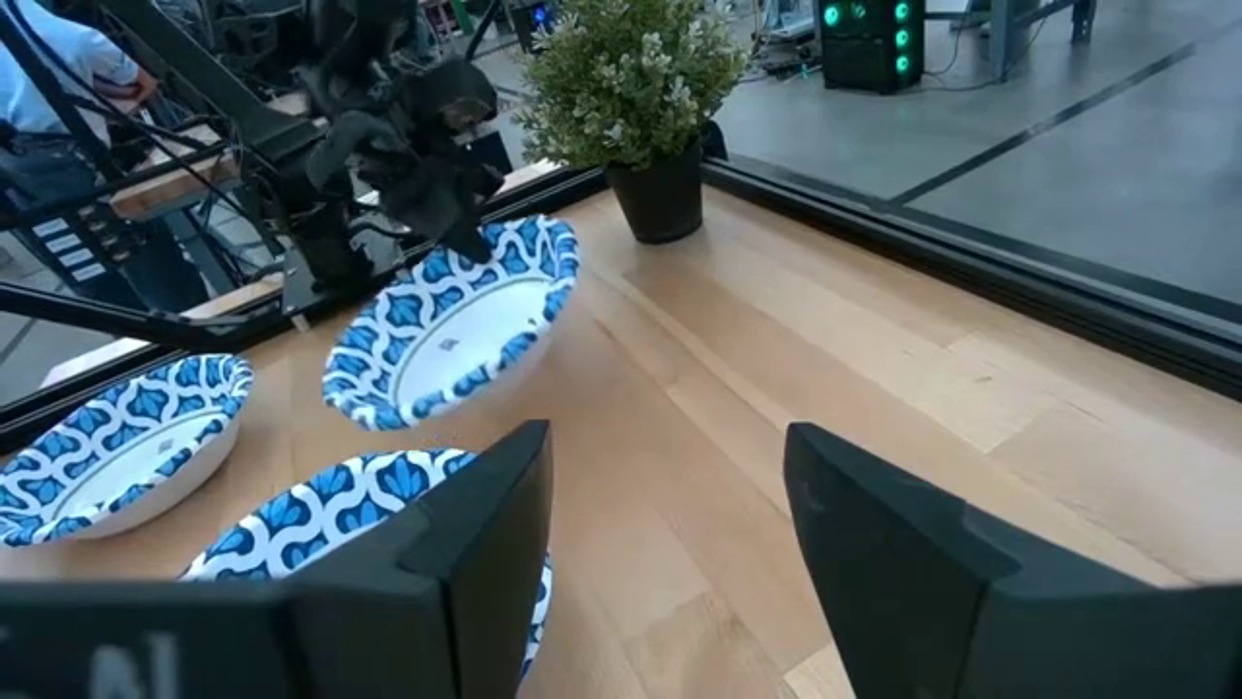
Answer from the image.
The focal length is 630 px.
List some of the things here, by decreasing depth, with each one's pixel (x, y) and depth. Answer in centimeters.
1. black computer tower: [866, 45], 338.7 cm
2. potted plant: [629, 90], 44.4 cm

